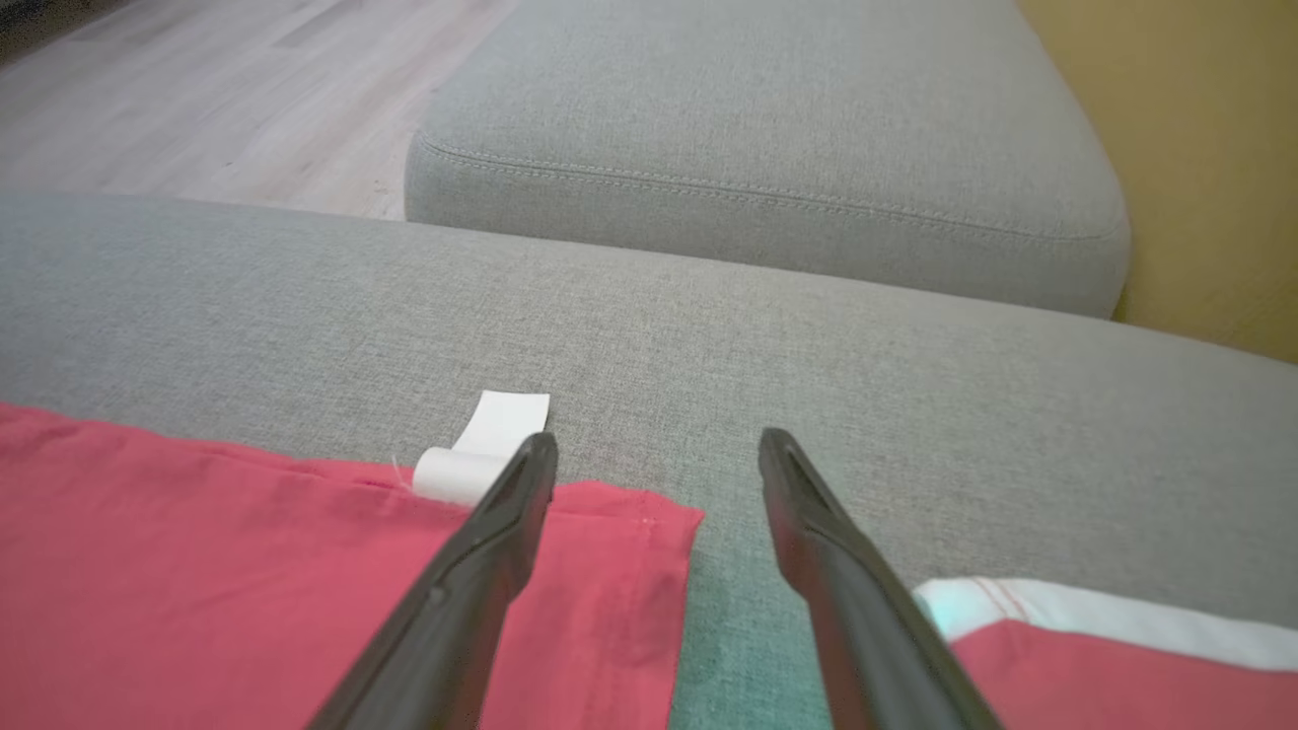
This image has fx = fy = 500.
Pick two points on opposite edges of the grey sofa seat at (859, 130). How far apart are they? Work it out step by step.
Physical size ≈ 49.6 cm
Edge pixels: (456, 74), (1108, 165)
Size in pixels = √((1108 − 456)² + (165 − 74)²) = 658 px
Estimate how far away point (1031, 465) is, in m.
0.169
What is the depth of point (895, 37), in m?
0.398
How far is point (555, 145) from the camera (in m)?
0.347
